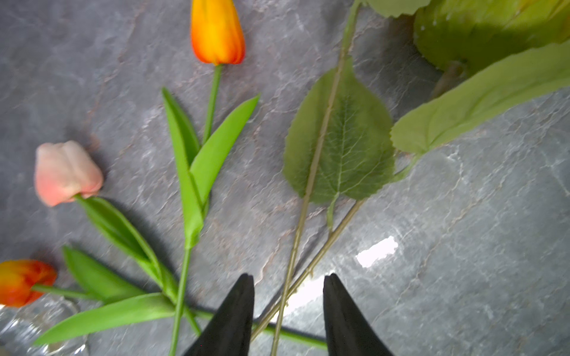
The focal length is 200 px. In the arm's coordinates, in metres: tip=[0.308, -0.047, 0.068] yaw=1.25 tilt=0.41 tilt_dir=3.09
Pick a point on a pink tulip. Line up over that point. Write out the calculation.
Pink tulip: at (66, 172)
Spot straight below the gripper: (295, 246)
Error right in the picture ~ -0.167 m
Error up in the picture ~ 0.047 m
Picture right, in the arm's axes = (cos(yaw), sin(yaw)) = (cos(1.25), sin(1.25)) = (0.315, 0.949)
Picture up, in the arm's axes = (-sin(yaw), cos(yaw)) = (-0.949, 0.315)
Move = error right * picture right + error up * picture up = -0.167 * (0.315, 0.949) + 0.047 * (-0.949, 0.315) = (-0.097, -0.144) m
Goal = tip + move = (0.308, -0.047) + (-0.097, -0.144) = (0.211, -0.191) m
Length of the move = sqrt((-0.097)**2 + (-0.144)**2) = 0.174 m
Lined up already (within 0.02 m)? 0.174 >= 0.02, so no
